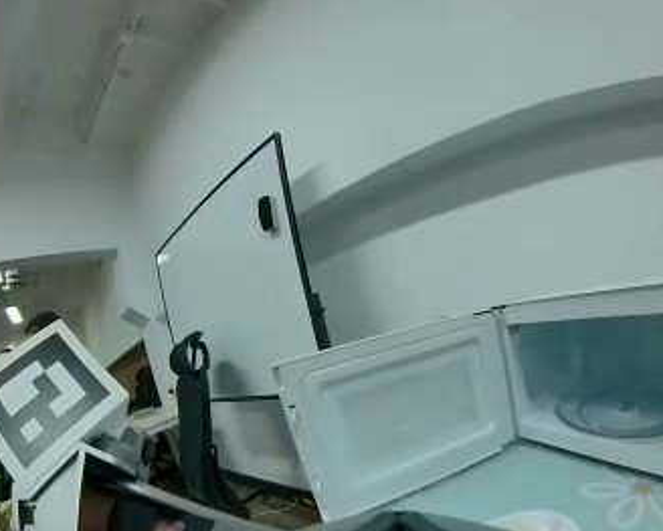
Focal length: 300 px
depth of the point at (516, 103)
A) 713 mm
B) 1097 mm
A
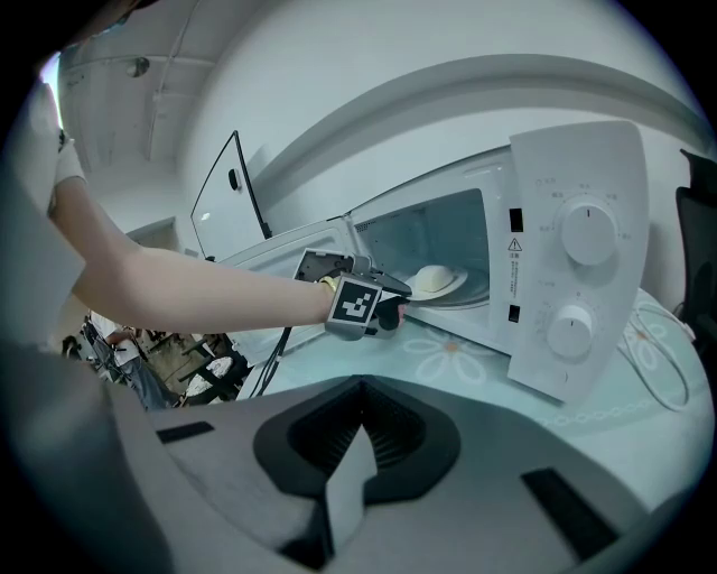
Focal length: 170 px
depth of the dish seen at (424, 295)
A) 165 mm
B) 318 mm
B
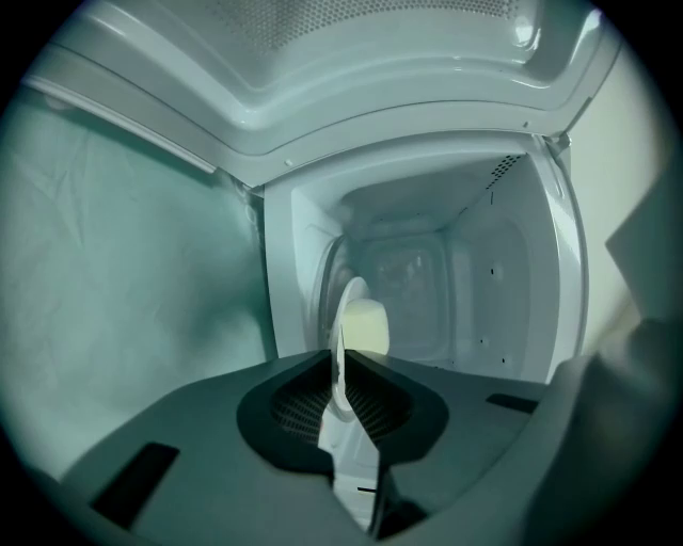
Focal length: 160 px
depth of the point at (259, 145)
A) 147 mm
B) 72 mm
B
